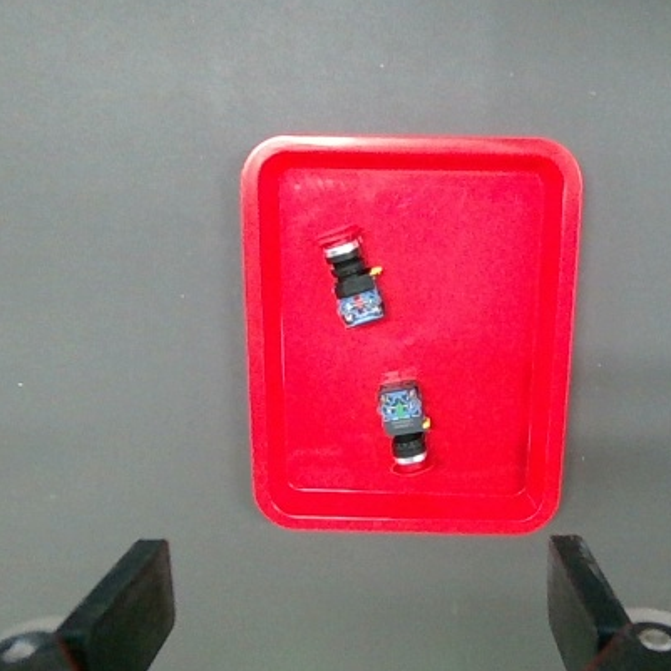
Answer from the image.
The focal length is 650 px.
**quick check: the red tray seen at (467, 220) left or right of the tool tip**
Right.

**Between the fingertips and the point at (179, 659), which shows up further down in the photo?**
The point at (179, 659).

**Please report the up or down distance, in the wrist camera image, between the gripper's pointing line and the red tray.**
0.124 m up.

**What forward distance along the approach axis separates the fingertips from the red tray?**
Around 0.382 m.

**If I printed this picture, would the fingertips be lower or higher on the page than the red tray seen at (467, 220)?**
Lower.

